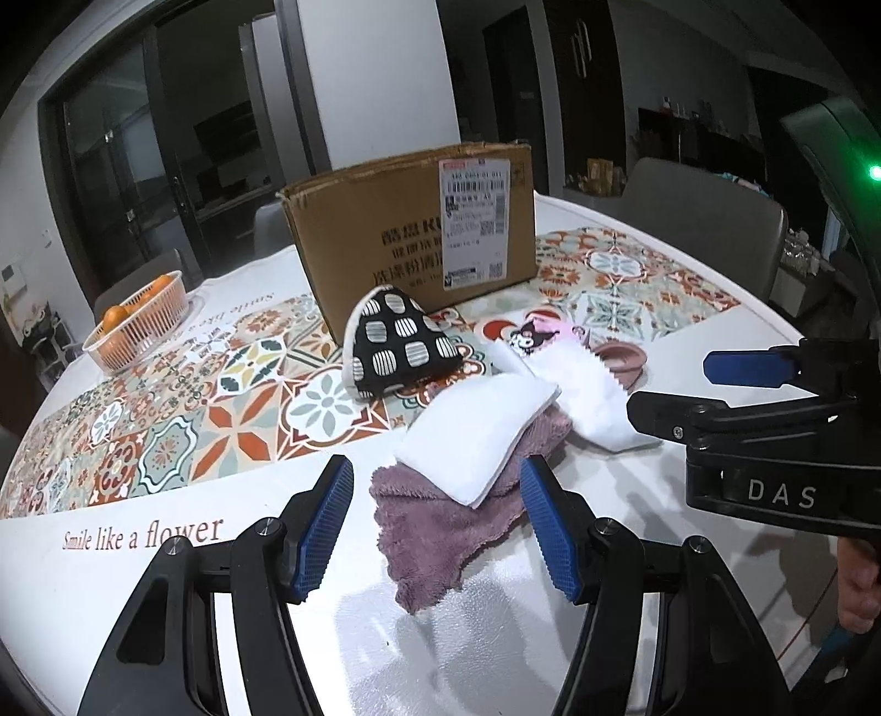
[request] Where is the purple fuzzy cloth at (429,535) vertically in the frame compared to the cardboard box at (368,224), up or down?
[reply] Down
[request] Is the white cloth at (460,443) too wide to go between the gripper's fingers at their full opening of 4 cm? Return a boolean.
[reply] True
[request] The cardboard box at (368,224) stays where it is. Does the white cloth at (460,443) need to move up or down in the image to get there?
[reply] Up
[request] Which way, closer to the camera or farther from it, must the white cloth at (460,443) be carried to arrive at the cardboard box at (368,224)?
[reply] Farther
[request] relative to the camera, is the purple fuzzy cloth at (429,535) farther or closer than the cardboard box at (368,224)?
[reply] Closer
